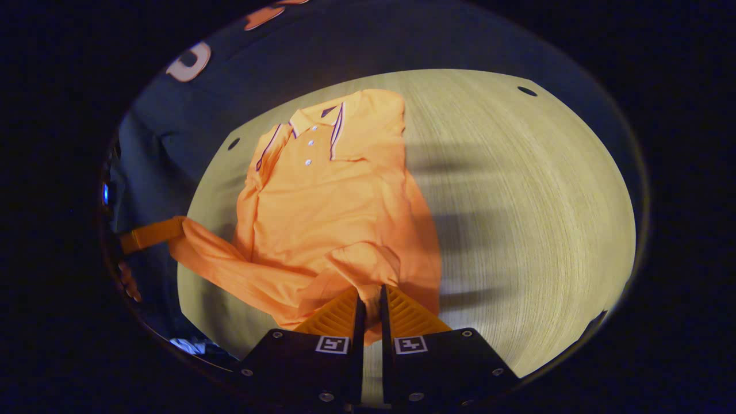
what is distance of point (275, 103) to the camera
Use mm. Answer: 430 millimetres
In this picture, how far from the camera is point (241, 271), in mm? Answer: 169 millimetres
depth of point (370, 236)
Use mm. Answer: 166 millimetres
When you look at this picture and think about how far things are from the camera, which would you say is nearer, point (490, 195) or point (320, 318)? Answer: Point (320, 318)
